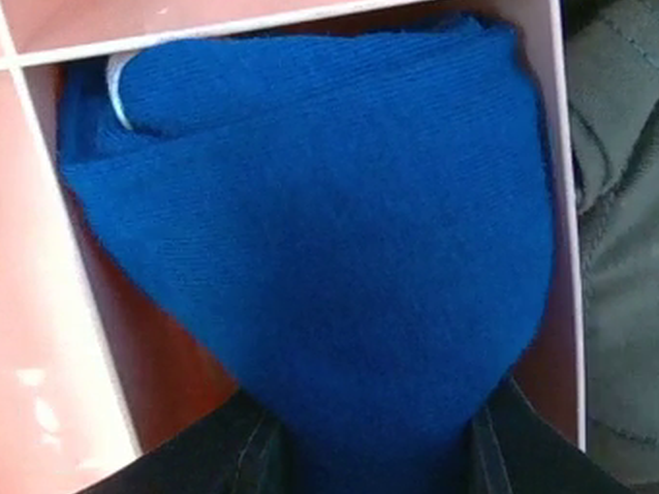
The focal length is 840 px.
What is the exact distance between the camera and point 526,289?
0.098m

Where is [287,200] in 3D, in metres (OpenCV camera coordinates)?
(-0.004, -0.005, 0.090)

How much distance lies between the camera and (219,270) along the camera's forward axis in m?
0.095

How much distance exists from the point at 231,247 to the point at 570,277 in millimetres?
52

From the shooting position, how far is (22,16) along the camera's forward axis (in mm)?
99

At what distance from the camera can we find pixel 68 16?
0.363ft

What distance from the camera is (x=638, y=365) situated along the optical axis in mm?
136

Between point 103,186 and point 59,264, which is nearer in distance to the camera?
point 103,186

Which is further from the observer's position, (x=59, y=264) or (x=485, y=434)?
(x=59, y=264)

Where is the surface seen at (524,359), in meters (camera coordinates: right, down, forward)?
(0.033, 0.019, 0.140)

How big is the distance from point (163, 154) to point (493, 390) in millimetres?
51

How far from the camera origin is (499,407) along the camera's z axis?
0.104 m

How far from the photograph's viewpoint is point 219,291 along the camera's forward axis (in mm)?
96

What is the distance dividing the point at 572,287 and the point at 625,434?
1.60 inches

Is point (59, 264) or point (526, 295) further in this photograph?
point (59, 264)

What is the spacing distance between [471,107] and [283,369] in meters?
0.037

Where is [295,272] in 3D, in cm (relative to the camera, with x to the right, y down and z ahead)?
(-0.3, 0.3, 9.3)

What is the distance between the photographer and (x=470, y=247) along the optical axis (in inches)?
3.69

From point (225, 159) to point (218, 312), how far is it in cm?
1.8

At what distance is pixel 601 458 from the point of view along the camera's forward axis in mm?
146
